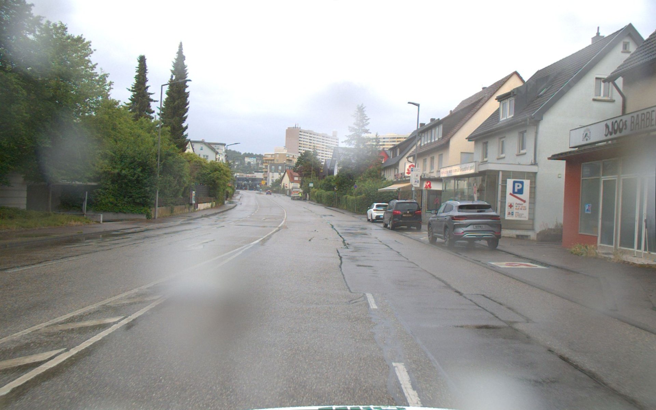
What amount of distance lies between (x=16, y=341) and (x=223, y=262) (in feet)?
26.0

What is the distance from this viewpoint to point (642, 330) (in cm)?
717

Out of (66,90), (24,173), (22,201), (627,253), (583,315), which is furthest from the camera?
(22,201)

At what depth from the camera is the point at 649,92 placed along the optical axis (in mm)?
19355

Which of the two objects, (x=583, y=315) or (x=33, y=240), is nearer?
(x=583, y=315)

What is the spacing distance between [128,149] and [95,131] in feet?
34.5

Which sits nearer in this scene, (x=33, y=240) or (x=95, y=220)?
(x=33, y=240)

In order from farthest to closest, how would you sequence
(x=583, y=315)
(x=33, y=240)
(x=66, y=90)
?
(x=66, y=90), (x=33, y=240), (x=583, y=315)

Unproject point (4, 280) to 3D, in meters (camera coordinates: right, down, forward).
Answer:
(-5.96, 1.36, 10.02)

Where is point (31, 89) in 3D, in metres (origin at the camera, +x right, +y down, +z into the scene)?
(-11.31, -4.00, 20.65)

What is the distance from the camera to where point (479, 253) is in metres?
17.6

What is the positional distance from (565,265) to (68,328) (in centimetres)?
1213

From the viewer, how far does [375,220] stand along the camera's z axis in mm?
43028

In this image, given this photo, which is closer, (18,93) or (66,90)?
(18,93)

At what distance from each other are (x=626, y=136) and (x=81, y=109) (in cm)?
2368

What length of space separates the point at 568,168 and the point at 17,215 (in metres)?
22.1

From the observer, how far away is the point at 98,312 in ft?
24.8

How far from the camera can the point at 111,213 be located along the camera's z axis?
114 feet

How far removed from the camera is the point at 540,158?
28.6 meters

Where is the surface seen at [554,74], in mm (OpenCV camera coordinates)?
(12878, -7053, 32218)

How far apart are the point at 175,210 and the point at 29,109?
19251mm

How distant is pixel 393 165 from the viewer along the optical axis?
227 ft

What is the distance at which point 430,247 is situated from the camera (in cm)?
2032
